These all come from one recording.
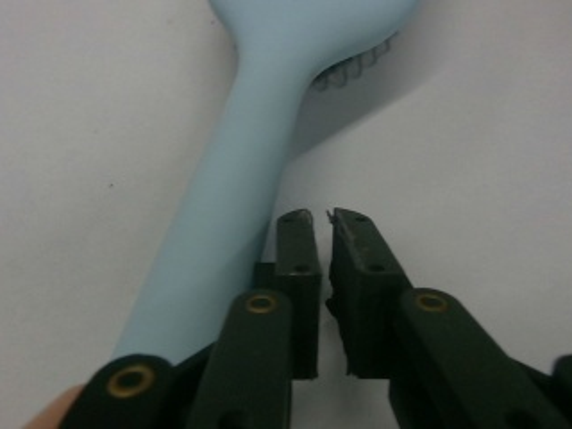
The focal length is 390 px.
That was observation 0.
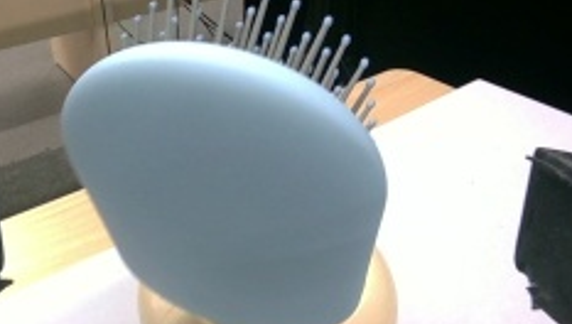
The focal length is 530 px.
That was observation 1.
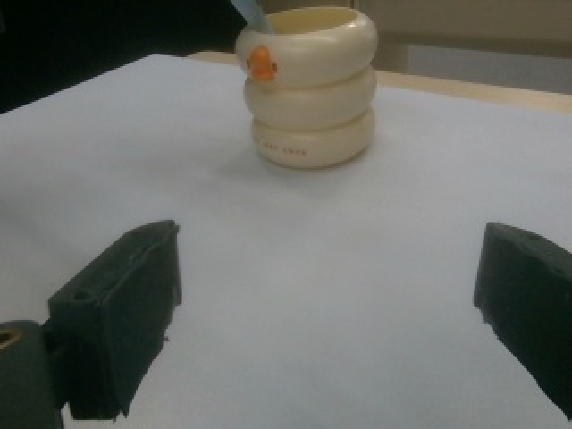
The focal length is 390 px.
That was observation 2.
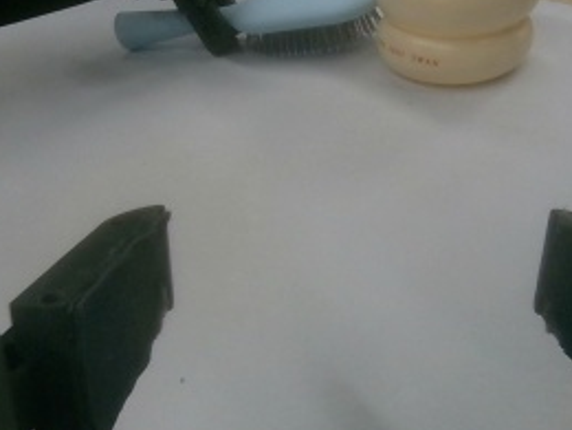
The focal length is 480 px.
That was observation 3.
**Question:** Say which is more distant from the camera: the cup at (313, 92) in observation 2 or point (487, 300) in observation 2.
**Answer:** the cup at (313, 92) in observation 2

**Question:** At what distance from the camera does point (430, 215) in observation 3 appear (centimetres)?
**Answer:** 22.2 centimetres

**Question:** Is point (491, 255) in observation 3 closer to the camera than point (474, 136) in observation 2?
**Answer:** yes

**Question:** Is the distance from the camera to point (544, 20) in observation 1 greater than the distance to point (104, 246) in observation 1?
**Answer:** yes

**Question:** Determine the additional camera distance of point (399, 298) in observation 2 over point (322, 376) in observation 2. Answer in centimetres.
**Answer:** 2.9 centimetres

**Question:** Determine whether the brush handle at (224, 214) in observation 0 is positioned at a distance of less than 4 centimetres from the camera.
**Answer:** no

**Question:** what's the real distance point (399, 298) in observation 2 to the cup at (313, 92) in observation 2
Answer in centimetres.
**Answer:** 14.9 centimetres

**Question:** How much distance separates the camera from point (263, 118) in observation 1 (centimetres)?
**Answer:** 9.9 centimetres

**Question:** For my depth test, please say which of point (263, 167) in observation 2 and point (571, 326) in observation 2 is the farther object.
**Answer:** point (263, 167) in observation 2

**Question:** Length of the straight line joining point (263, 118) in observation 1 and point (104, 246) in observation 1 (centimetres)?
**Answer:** 32.1 centimetres

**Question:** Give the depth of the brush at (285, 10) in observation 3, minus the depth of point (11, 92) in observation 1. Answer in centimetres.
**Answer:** -159.1 centimetres

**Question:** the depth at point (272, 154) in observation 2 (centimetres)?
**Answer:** 30.6 centimetres

